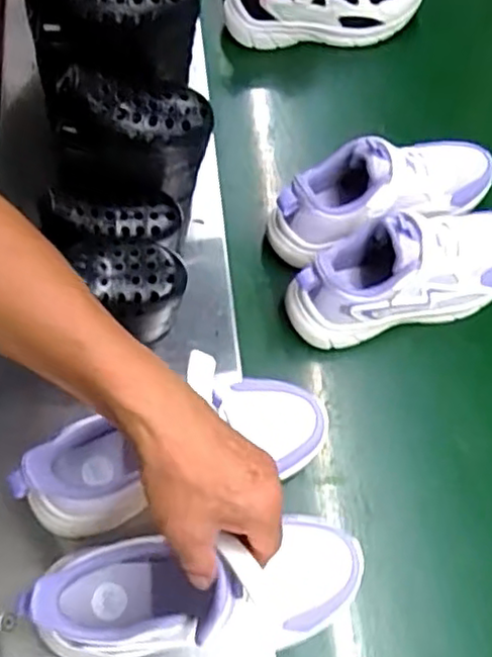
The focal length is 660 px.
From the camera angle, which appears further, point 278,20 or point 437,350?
point 278,20

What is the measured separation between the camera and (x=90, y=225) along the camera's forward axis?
1.903 ft

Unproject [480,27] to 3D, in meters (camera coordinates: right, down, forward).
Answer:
(0.305, -0.394, 0.881)

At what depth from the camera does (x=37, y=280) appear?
346mm

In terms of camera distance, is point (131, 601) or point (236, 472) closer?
point (236, 472)

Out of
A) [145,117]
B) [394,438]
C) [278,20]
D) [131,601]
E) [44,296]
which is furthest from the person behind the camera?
[278,20]

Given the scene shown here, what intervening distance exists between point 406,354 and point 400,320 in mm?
38

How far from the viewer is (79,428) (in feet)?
1.722

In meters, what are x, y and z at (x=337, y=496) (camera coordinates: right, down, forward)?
(0.083, 0.153, 0.614)

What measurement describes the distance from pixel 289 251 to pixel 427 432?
0.726 ft

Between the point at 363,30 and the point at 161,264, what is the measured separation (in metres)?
0.468

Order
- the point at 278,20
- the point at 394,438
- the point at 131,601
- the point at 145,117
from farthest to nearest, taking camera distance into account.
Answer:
the point at 278,20 → the point at 394,438 → the point at 145,117 → the point at 131,601

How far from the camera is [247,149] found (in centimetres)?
93.8

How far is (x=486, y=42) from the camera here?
2.880 ft

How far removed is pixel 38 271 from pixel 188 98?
306 mm

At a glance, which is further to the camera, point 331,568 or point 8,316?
point 331,568

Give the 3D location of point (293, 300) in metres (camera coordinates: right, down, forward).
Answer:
(0.045, -0.027, 0.644)

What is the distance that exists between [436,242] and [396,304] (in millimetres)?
71

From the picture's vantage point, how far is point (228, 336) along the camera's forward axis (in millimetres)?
661

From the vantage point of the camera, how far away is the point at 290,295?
647 mm

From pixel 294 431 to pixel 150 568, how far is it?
0.159 metres

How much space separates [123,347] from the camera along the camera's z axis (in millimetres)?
365

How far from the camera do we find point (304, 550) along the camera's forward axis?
0.522 meters
